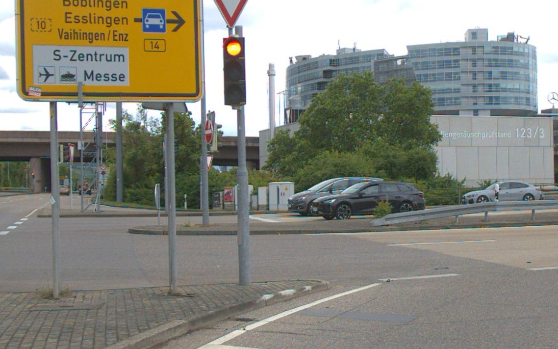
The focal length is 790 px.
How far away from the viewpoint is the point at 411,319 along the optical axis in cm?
870

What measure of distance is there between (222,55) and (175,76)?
985mm

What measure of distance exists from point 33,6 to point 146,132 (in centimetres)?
5579

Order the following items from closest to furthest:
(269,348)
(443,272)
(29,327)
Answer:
(269,348) < (29,327) < (443,272)

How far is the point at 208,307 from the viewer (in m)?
8.90

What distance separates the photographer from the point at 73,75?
10054 mm

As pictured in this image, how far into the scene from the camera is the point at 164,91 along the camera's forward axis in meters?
10.3

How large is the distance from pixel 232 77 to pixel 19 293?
392 centimetres

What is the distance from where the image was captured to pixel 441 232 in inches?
916

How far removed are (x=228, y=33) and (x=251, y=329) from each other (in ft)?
14.2

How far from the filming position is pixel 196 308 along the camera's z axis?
8.64 m

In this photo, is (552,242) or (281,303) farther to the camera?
(552,242)

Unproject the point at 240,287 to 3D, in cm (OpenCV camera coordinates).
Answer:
(-53, 148, 1090)

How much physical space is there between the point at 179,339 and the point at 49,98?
393 centimetres

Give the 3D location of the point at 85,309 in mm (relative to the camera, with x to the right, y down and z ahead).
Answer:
(-2144, 1430, 8953)

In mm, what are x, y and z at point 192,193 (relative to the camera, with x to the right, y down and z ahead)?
(-5906, 1270, 54898)

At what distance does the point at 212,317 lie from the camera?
8.35m

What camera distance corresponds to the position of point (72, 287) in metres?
12.0

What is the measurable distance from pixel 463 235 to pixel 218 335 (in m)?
15.4

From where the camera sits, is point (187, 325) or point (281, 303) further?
point (281, 303)

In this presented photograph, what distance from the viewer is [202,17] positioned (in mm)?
10461

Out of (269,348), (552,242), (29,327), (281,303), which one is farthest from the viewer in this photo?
(552,242)

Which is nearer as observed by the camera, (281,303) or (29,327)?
(29,327)
